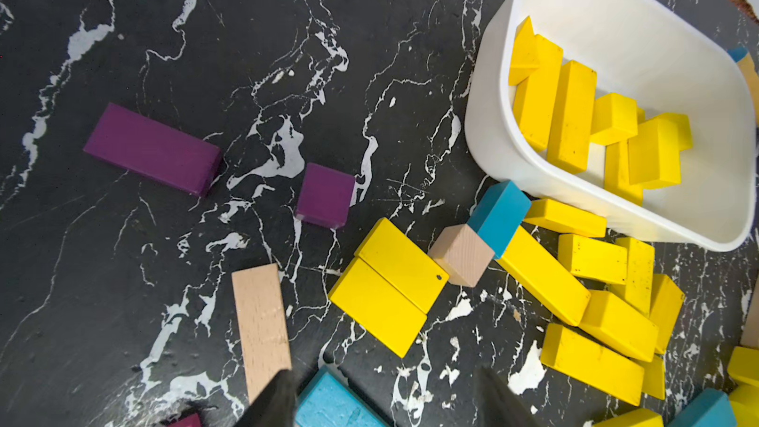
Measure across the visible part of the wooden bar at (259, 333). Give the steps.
Physical span ≈ 2.5 cm
Endpoints: (240, 336), (286, 329)
Apparent span = √((286 - 240)² + (336 - 329)²) = 47 px
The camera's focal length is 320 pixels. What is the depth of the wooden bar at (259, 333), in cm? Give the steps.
Distance = focal length × physical span / apparent span = 320 × 2.5 / 47 = 17.0 cm
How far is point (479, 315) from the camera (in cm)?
23.7
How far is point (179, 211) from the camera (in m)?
0.186
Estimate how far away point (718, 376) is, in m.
0.305
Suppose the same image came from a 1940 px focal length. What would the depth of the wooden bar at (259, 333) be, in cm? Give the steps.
Distance = focal length × physical span / apparent span = 1940 × 2.5 / 47 = 103.2 cm
